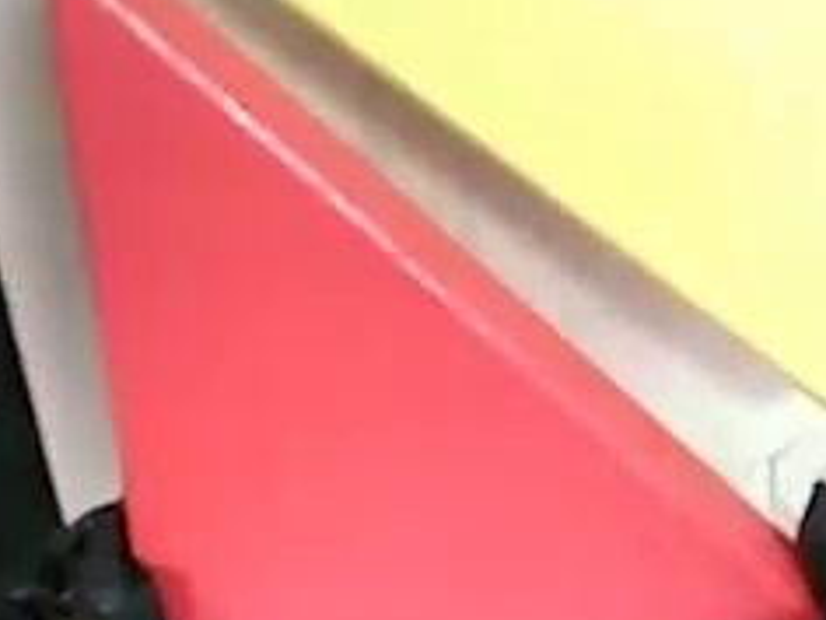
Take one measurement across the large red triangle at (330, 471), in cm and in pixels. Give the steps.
Physical size ~ 3.9 cm
Edge pixels: (122, 505), (651, 420)
Apparent size = sqrt((651 - 122)**2 + (505 - 420)**2) = 536 px
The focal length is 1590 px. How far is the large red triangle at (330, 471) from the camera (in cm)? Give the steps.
Distance from the camera = focal length * physical size / apparent size = 1590 * 3.9 / 536 = 11.6 cm
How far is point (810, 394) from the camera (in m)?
0.13
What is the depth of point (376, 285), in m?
0.11
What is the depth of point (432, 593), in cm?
11.7
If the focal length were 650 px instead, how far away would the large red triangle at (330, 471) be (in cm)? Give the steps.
Distance from the camera = focal length * physical size / apparent size = 650 * 3.9 / 536 = 4.7 cm
